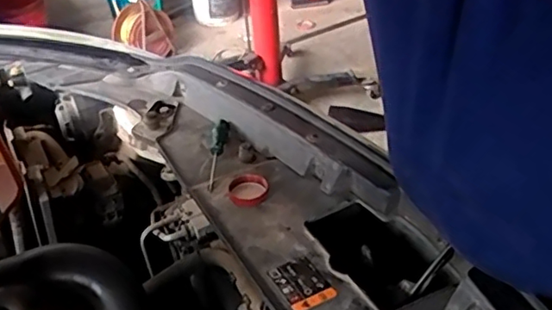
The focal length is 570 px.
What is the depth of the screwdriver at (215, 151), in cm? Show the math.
Edge pixels: (223, 119), (208, 190)
Real size parallel to the image plane ≈ 9.0 cm
Size in pixels = √((223 - 208)² + (190 - 119)²) = 73 px
Depth = focal length · real size / size in pixels = 570 · 9.0 / 73 = 70.3 cm
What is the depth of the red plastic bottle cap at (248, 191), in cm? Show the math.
Edge pixels: (228, 189), (268, 189)
Real size parallel to the image plane ≈ 4.6 cm
Size in pixels = 268 - 228 = 40 px
Depth = focal length · real size / size in pixels = 570 · 4.6 / 40 = 65.5 cm
